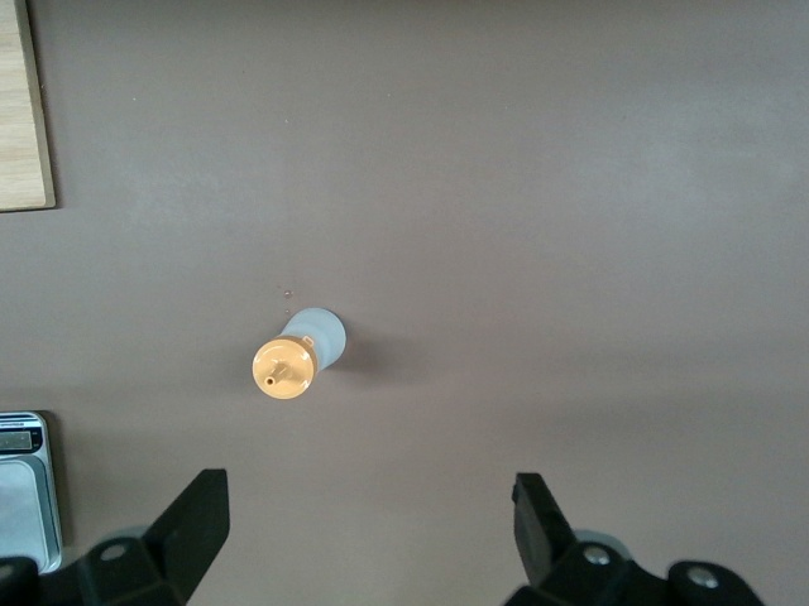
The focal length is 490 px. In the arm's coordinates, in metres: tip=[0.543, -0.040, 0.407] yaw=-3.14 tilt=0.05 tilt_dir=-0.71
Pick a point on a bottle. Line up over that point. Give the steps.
Bottle: at (300, 355)
Going straight down, the gripper lands at: (407, 326)
Offset right in the image ~ -0.087 m
Offset up in the image ~ -0.005 m
Image right, in the arm's axes = (cos(yaw), sin(yaw)) = (cos(-3.14), sin(-3.14)) = (-1.000, -0.002)
Image up, in the arm's axes = (-sin(yaw), cos(yaw)) = (0.002, -1.000)
Move = offset right * image right + offset up * image up = -0.087 * (-1.000, -0.002) + (-0.005) * (0.002, -1.000) = (0.087, 0.005) m
Goal = tip + move = (0.543, -0.040) + (0.087, 0.005) = (0.630, -0.035) m
Length of the move = sqrt(0.087**2 + 0.005**2) = 0.087 m
Lined up already (within 0.02 m)? 0.087 >= 0.02, so no
